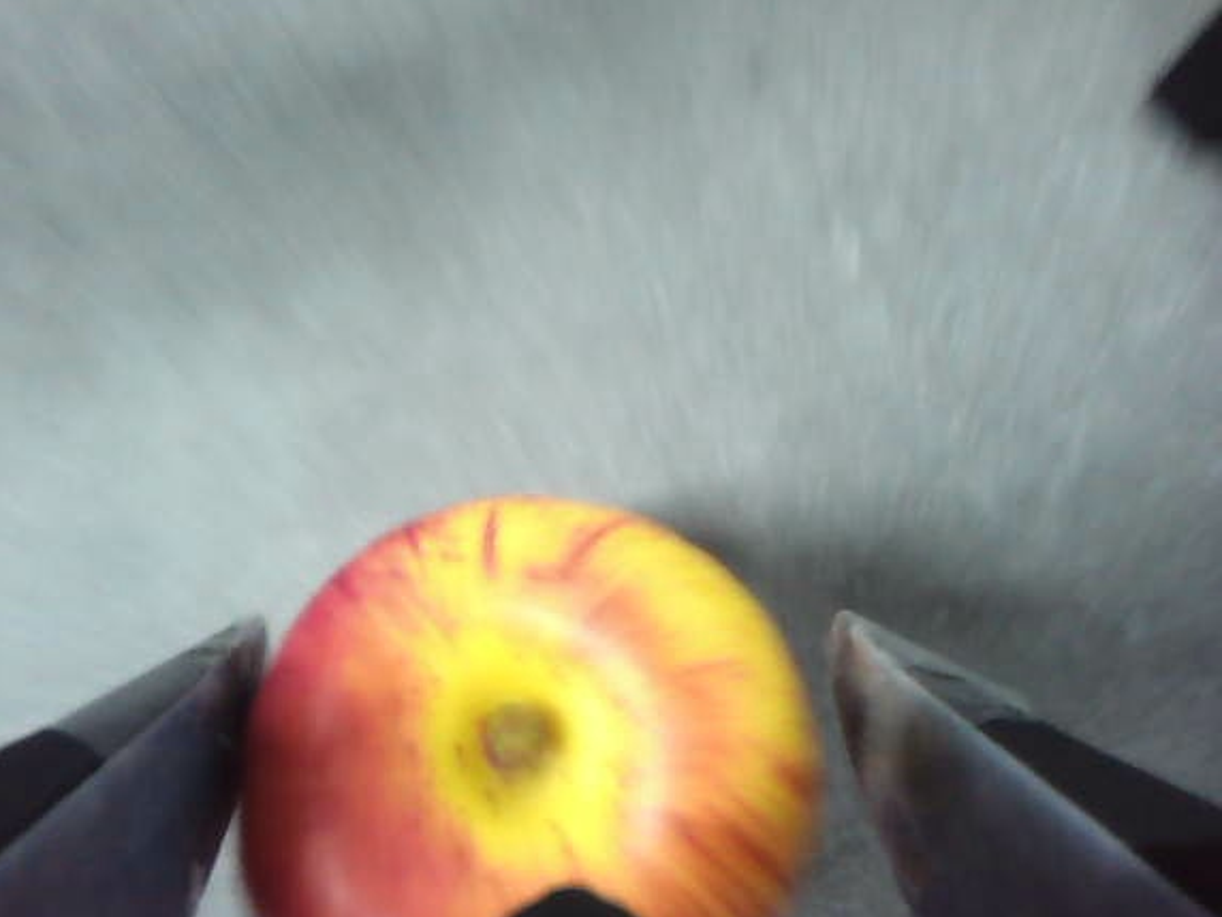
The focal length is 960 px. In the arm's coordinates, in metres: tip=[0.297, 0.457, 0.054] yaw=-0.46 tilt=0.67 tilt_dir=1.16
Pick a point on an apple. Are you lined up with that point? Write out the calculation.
Apple: pixel (528, 768)
Spot straight below the gripper: (554, 642)
Error right in the image: about -0.001 m
Error up in the image: about -0.015 m
Image right, in the arm's axes = (cos(yaw), sin(yaw)) = (cos(-0.46), sin(-0.46)) = (0.896, -0.444)
Image up, in the arm's axes = (-sin(yaw), cos(yaw)) = (0.444, 0.896)
Move = error right * image right + error up * image up = -0.001 * (0.896, -0.444) + (-0.015) * (0.444, 0.896) = (-0.008, -0.013) m
Goal = tip + move = (0.297, 0.457) + (-0.008, -0.013) = (0.289, 0.444) m
Distance to move = sqrt((-0.008)^2 + (-0.013)^2) = 0.015 m
Lined up (within 0.02 m)? 0.015 < 0.02, so yes
